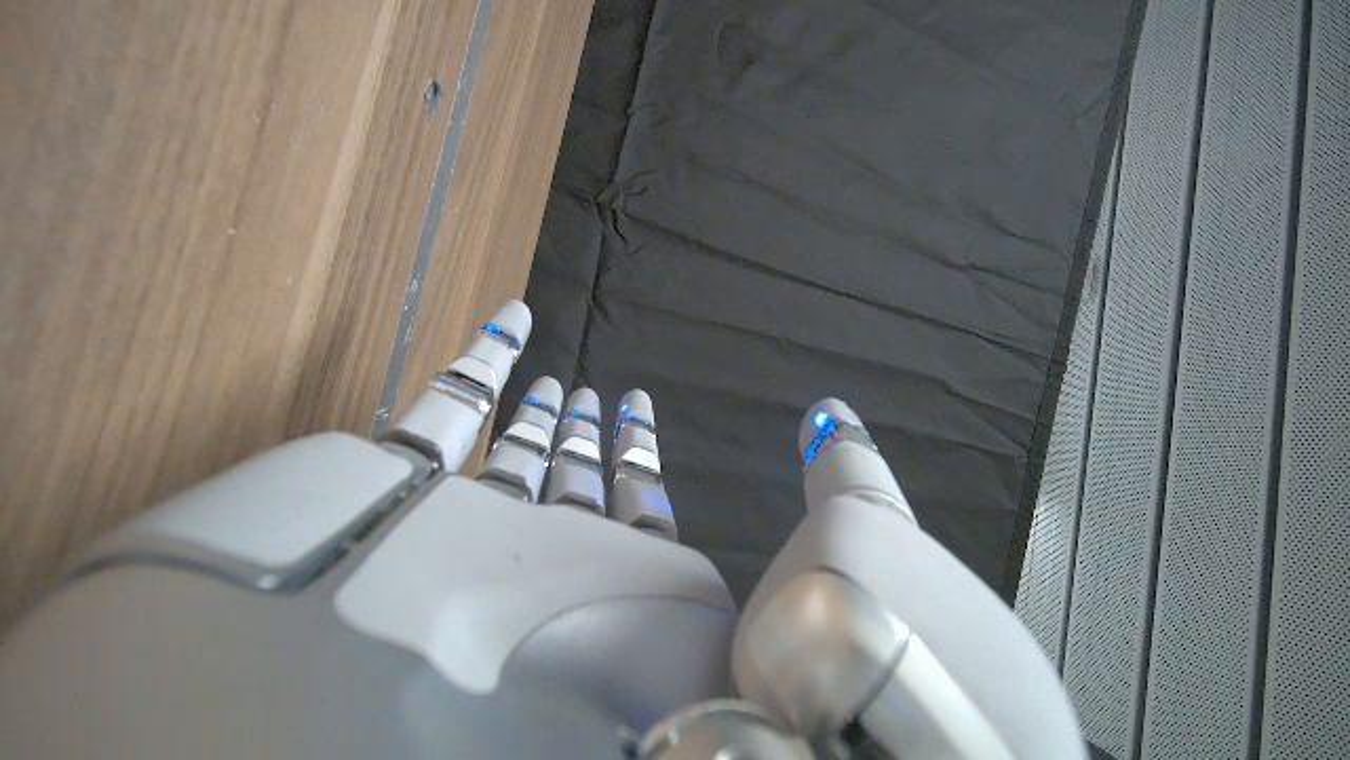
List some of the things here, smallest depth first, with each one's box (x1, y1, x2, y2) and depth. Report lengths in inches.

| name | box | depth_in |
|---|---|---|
| brown wooden cabinet | [0, 0, 591, 625] | 5.0 |
| black fabric sheet | [502, 0, 1131, 600] | 26.4 |
| gray perforated metal panel | [1063, 0, 1209, 758] | 48.3 |
| gray perforated metal panel | [1015, 146, 1118, 665] | 55.5 |

